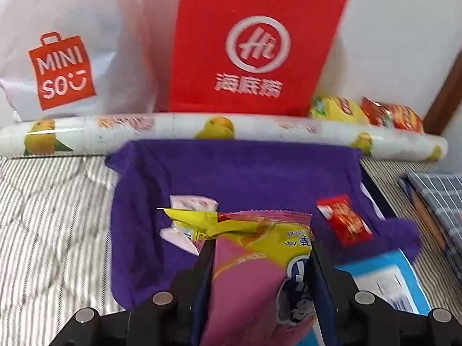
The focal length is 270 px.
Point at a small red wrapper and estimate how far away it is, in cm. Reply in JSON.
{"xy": [342, 221], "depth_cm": 31.5}
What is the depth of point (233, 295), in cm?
8.4
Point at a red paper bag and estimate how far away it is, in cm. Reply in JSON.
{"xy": [254, 35], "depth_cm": 31.5}
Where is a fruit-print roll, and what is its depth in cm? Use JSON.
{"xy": [223, 130], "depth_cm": 34.4}
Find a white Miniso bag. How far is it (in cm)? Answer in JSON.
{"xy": [67, 22], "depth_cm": 20.1}
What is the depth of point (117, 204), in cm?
23.0
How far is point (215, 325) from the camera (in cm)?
7.6
